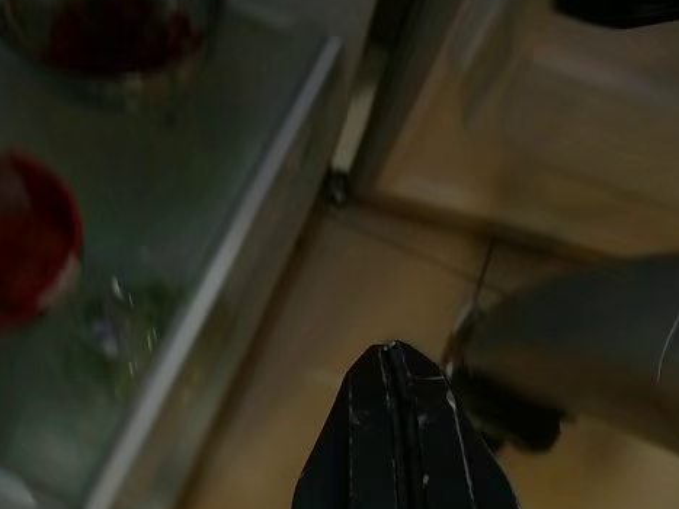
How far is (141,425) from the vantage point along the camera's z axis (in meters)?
0.351

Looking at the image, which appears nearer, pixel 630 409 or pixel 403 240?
pixel 630 409

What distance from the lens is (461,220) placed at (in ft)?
2.692

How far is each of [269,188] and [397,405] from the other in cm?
35.6

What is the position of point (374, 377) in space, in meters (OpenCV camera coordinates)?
(0.005, 0.019, 0.090)

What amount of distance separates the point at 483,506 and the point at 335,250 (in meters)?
0.728

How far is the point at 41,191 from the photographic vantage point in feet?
1.294

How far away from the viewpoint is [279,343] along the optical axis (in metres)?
0.736

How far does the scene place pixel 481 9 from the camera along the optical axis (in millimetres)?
497

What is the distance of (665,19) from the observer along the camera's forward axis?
25.6 cm

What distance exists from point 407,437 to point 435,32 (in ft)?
1.732

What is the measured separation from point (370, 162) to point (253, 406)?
35.0 centimetres

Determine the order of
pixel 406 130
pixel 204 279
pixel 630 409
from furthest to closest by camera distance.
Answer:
1. pixel 406 130
2. pixel 204 279
3. pixel 630 409

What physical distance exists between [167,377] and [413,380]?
30.5 cm

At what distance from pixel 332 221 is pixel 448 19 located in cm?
33.9

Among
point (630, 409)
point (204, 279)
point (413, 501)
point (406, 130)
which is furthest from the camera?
point (406, 130)

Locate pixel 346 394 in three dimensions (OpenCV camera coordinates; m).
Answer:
(0.001, 0.021, 0.085)

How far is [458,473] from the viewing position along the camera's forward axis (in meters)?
0.071

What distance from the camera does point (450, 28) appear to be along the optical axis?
531mm

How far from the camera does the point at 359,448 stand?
74 mm

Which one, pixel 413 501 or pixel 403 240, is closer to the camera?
pixel 413 501

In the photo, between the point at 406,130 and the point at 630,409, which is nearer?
the point at 630,409

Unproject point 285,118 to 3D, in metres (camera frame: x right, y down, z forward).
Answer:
(-0.040, -0.101, 0.442)
